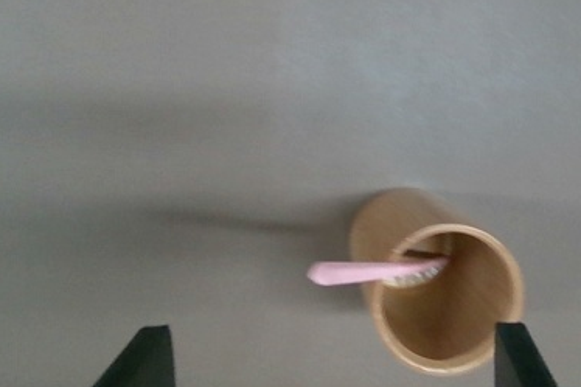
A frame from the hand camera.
(1) To tap the orange-brown cup at pixel [443, 299] on the edge farthest from the gripper, which edge should the gripper aim for, left or right as seen by the camera?
[A] left [B] right
Solution: B
(2) After spinning the image a full circle, would the orange-brown cup at pixel [443, 299] lie left or right of centre?
[A] right [B] left
Solution: A
